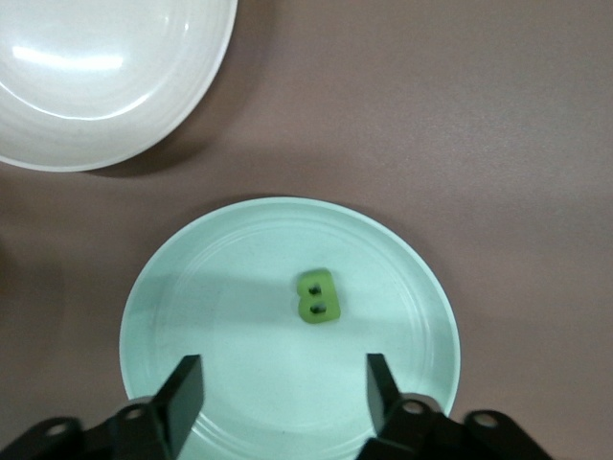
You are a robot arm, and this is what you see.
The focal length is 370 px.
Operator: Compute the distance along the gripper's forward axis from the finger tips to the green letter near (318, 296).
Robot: Close to 5.7 cm.
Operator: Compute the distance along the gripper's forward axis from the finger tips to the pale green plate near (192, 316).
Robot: Close to 6.6 cm.
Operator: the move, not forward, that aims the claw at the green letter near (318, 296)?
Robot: 1.7 cm right and 1.5 cm up, then it's aligned.
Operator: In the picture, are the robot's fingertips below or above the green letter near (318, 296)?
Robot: The robot's fingertips appear below the green letter near (318, 296) in the picture.
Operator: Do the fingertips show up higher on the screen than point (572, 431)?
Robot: Yes.
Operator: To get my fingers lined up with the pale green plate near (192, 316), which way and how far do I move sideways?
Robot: I'd say 6.0 cm left.
